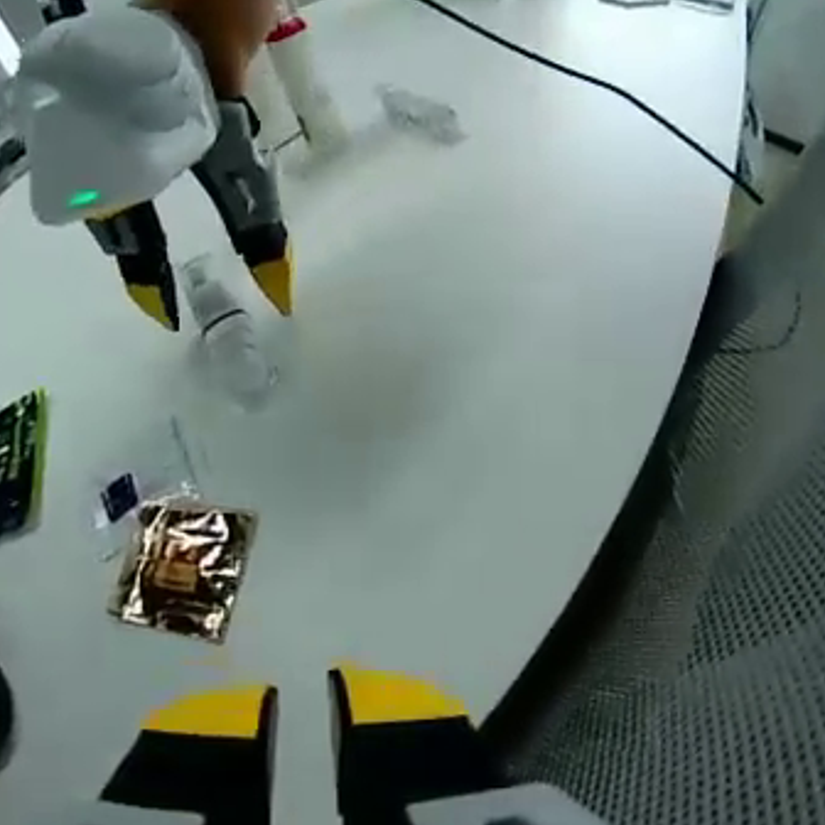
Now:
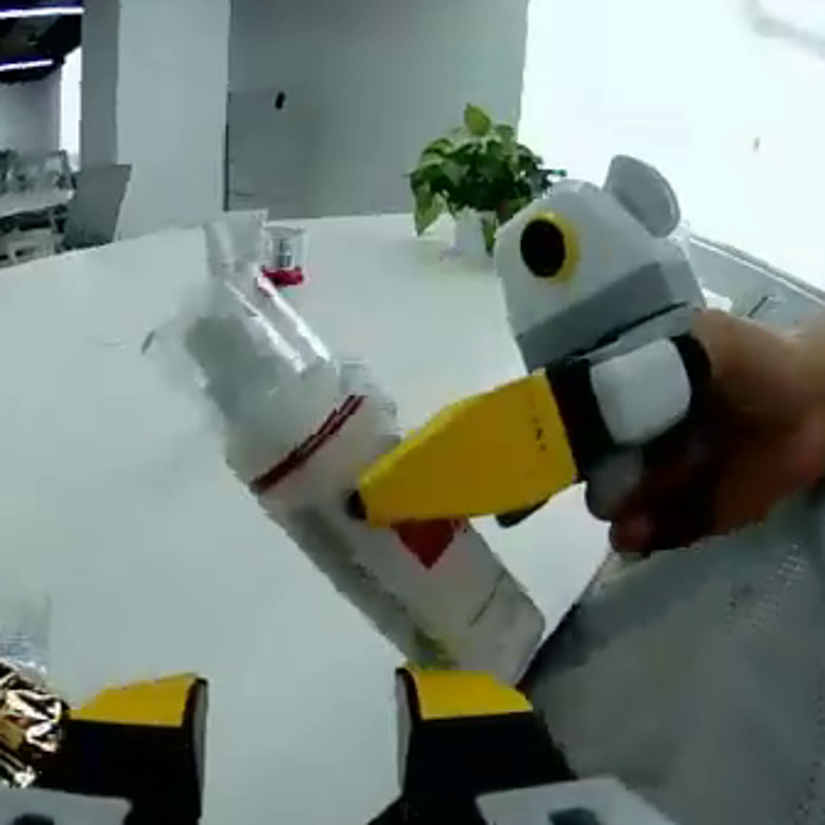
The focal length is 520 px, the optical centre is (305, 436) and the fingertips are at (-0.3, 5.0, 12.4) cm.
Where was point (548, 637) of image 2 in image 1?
[701, 313]
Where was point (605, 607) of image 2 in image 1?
[747, 256]
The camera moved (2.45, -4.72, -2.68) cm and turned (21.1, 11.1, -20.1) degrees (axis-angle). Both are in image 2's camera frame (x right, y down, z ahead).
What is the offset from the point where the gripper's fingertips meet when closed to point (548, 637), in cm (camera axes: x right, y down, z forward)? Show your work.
Same point in image 1: (701, 313)
Lens distortion: too large to triangulate
Depth: about 29.2 cm
Right of the camera: about 15.8 cm
Down from the camera: about 13.0 cm
From the fingertips = (right, down, depth) - fingertips = (15.8, 13.0, 29.2) - (-0.3, 5.0, 12.4) = (16.1, 8.0, 16.8) cm
Between the fingers? no
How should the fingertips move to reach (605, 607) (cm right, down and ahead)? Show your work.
Same point in image 1: (747, 256)
Lens distortion: too large to triangulate
Depth: about 29.0 cm
Right of the camera: about 19.9 cm
Down from the camera: about 11.4 cm
From the fingertips = (right, down, depth) - fingertips = (19.9, 11.4, 29.0) - (-0.3, 5.0, 12.4) = (20.2, 6.4, 16.6) cm
Between the fingers? no
